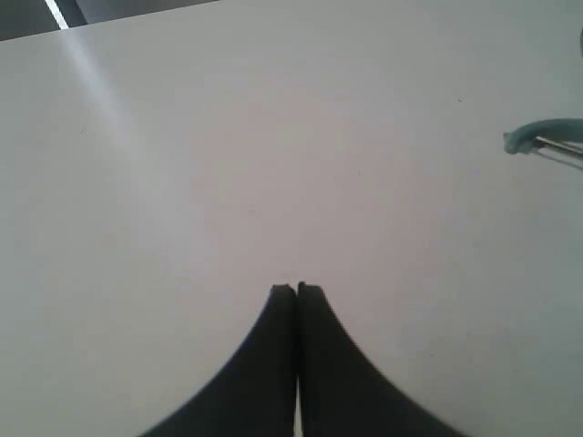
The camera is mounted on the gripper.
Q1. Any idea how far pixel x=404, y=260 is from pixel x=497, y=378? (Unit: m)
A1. 0.081 m

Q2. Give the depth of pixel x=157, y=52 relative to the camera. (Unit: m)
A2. 0.569 m

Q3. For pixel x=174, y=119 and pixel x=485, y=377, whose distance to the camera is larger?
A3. Pixel x=174, y=119

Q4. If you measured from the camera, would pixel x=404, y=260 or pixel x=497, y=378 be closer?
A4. Pixel x=497, y=378

